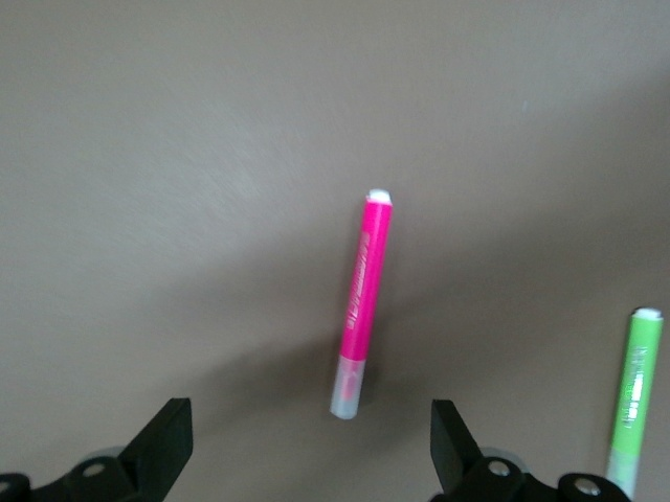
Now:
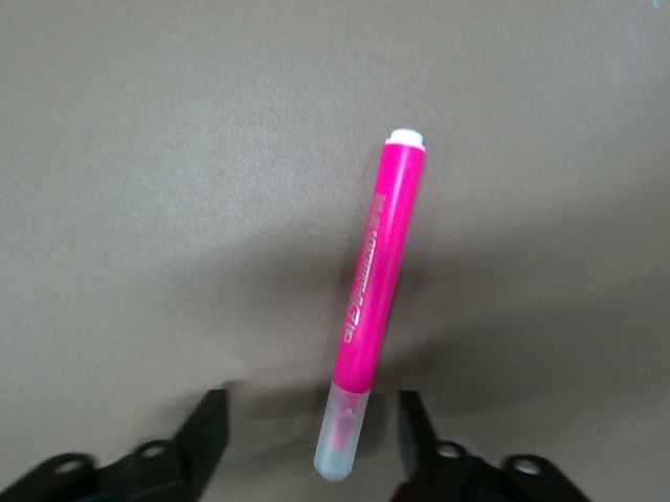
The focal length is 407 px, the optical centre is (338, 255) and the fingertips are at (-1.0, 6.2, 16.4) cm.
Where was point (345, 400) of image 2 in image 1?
[351, 366]
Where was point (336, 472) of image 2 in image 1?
[346, 414]
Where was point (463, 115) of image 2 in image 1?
[414, 178]
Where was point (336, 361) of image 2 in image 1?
[345, 339]
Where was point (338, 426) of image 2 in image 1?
[346, 383]
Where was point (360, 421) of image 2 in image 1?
[361, 380]
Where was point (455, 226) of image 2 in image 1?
[416, 254]
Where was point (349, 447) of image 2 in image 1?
[353, 397]
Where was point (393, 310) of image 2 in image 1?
[378, 308]
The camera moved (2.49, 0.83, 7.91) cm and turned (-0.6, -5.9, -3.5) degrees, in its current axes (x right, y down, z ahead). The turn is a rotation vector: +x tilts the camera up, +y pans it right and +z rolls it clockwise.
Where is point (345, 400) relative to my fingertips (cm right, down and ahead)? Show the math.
Match in image 1: (351, 366)
Lens distortion: small
Corrected for the turn = (351, 366) rotated by (0.6, 5.9, 3.5) degrees = (386, 364)
Disparity in x = 386 − 345 = 41 px
Pixels from centre = 386 − 338 = 48 px
Depth = (focal length × move right − pixels from centre × move ahead) / disparity = (407 × 2.49 − 48 × 7.91) / 41 = (1013.43 − 379.68) / 41 = 633.75 / 41 = 15.5 cm
Right of the camera = (x − centre x) × depth / focal length = (345 − 338) × 15.5 / 407 = 0.3 cm
Down from the camera = (y − centre y) × depth / focal length = (400 − 255) × 15.5 / 407 = 5.5 cm
From the fingertips = (right, down, depth) − fingertips = (0.3, 5.5, 15.5) − (-1.0, 6.2, 16.4) = (1.3, -0.7, -0.9) cm
Would closing now pinch that exact spot? yes
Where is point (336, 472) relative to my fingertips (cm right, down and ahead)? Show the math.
Match in image 1: (346, 414)
Lens distortion: small
Corrected for the turn = (346, 414) rotated by (0.6, 5.9, 3.5) degrees = (378, 412)
Disparity in y = 412 − 472 = -60 px
Pixels from centre = 412 − 255 = 157 px
Depth = (focal length × move down − pixels from centre × move ahead) / disparity = (407 × 0.83 − 157 × 7.91) / (-60) = (337.81 − 1241.87) / (-60) = -904.06 / (-60) = 15.1 cm
Right of the camera = (x − centre x) × depth / focal length = (336 − 338) × 15.1 / 407 = -0.1 cm
Down from the camera = (y − centre y) × depth / focal length = (472 − 255) × 15.1 / 407 = 8.1 cm
From the fingertips = (right, down, depth) − fingertips = (-0.1, 8.1, 15.1) − (-1.0, 6.2, 16.4) = (0.9, 1.9, -1.3) cm
Would closing now pinch that exact spot? maybe
